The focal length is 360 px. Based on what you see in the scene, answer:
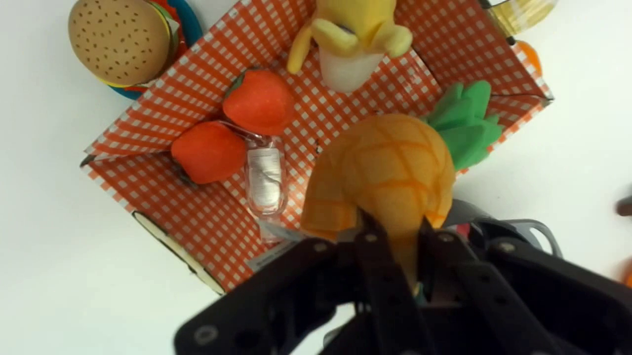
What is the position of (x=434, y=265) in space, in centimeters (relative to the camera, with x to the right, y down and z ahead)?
(3.8, 2.9, 11.9)

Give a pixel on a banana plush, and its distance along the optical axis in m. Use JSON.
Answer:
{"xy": [356, 29], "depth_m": 0.238}

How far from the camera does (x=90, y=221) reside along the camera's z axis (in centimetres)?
34.8

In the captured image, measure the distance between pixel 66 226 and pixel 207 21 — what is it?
9.28 inches

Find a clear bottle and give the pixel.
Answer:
(265, 178)

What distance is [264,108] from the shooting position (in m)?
0.278

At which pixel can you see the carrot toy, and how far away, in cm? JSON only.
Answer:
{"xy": [390, 158], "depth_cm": 15.5}

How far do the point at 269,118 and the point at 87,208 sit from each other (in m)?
0.206

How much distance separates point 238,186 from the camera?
0.335 metres

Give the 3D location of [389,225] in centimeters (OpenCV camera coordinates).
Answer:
(2.8, 1.8, 14.2)

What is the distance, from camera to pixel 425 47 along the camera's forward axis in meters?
0.297

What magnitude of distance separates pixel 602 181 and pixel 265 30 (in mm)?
345

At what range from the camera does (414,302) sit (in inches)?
3.52

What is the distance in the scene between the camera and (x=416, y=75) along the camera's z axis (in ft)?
1.039

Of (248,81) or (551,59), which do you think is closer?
(248,81)

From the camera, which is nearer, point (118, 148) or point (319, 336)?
point (118, 148)

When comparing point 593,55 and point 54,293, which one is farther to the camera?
point 54,293

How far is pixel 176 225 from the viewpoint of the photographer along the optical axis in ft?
0.862

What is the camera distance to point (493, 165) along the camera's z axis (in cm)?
34.6

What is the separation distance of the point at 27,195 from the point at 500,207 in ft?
1.482
